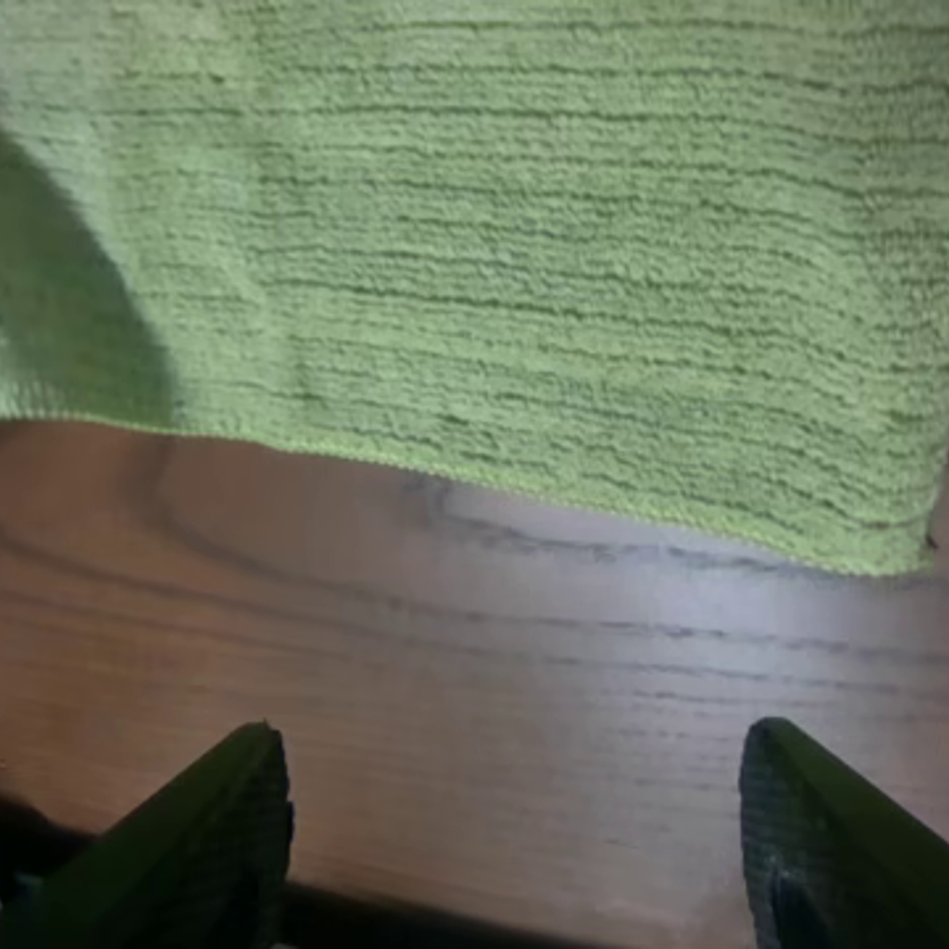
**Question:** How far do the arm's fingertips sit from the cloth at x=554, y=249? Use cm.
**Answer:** Approximately 11.2 cm.

